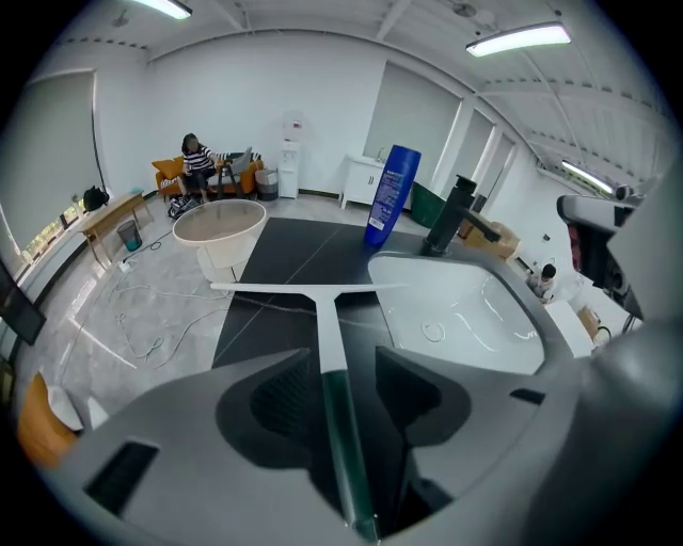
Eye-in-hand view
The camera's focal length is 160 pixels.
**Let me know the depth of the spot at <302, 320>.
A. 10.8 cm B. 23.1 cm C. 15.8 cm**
C.

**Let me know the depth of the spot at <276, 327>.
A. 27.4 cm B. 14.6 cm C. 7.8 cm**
B.

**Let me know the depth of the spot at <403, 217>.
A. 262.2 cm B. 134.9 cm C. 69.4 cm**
A.

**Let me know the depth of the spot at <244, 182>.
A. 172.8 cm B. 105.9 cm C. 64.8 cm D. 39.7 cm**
A.

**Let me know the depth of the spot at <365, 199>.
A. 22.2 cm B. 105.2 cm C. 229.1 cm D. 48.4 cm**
C.

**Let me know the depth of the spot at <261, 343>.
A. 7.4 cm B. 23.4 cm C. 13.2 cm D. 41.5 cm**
C.

